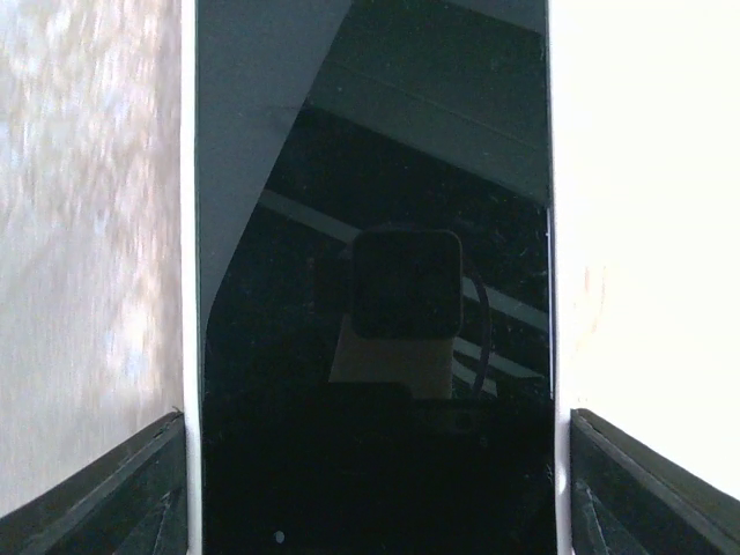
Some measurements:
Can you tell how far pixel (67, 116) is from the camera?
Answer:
9.9 cm
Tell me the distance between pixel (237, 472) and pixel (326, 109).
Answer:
7.5 cm
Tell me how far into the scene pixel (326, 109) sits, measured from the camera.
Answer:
9.3 cm
